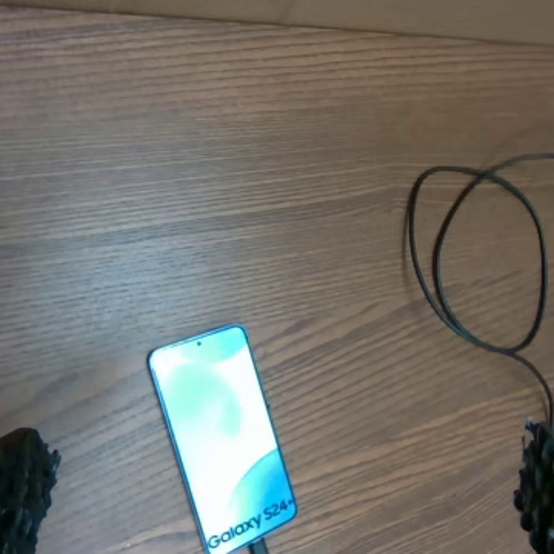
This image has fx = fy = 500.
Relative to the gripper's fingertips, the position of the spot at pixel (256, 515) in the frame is lower.
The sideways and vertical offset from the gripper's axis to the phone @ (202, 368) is 6 centimeters to the left and 15 centimeters down.
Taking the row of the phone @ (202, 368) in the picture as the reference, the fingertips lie below it.
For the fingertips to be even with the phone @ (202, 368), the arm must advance 23 centimeters.
